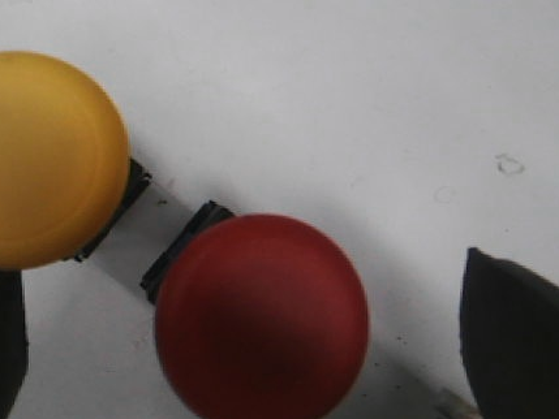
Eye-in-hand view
the yellow button at (14, 159) depth (inches) = 4.2
the spot at pixel (158, 258) depth (inches) = 7.2
the spot at pixel (275, 126) depth (inches) = 7.5
the white table at (345, 30) depth (inches) = 7.7
the red button at (262, 324) depth (inches) = 4.5
the spot at pixel (339, 177) depth (inches) = 7.7
3D dist the red button at (262, 324) to the spot at pixel (446, 391) (inches) = 4.1
